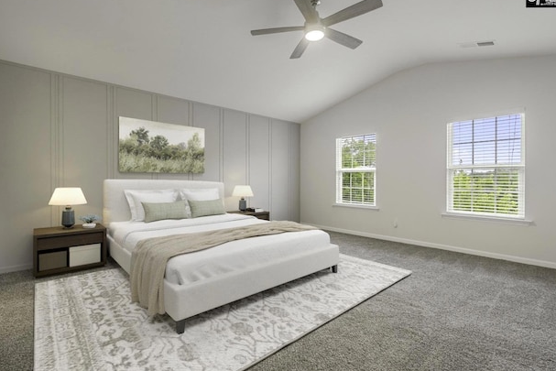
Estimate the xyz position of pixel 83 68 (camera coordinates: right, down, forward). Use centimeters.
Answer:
(-266, -161, 370)

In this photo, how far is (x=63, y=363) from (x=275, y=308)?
5.14 ft

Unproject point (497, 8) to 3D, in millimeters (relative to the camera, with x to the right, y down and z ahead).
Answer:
(2365, -1906, 2986)

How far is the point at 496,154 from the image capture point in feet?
14.0

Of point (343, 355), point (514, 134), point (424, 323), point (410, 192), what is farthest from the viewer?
point (410, 192)

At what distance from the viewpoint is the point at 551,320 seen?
2443 mm

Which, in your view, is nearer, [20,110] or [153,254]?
[153,254]

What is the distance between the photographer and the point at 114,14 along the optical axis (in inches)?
117

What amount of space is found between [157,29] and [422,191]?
4834 mm

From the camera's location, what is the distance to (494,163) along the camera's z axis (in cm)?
429

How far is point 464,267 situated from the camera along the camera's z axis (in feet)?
12.6

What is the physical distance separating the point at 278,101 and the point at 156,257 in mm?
4157

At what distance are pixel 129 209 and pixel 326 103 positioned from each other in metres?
4.45

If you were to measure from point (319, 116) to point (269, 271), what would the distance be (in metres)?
4.72

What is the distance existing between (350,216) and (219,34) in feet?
14.2

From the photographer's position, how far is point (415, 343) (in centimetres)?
207

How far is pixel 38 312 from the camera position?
7.85 feet

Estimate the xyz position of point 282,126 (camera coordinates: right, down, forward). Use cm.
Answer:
(11, -141, 662)

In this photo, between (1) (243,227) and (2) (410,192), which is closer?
(1) (243,227)

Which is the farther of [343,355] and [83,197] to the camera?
[83,197]

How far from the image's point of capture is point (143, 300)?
238 cm

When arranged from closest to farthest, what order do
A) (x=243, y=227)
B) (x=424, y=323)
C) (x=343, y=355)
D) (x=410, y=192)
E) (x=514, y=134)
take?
(x=343, y=355), (x=424, y=323), (x=243, y=227), (x=514, y=134), (x=410, y=192)

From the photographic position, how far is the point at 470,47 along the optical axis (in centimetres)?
397
